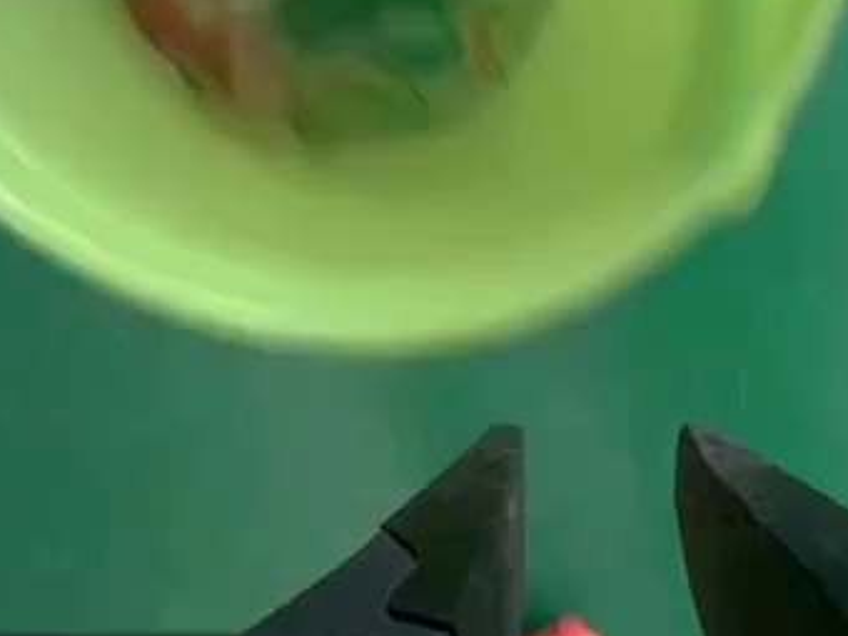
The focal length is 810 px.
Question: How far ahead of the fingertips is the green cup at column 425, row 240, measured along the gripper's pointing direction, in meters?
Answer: 0.052 m

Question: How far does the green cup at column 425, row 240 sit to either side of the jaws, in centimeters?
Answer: left 3.3 cm

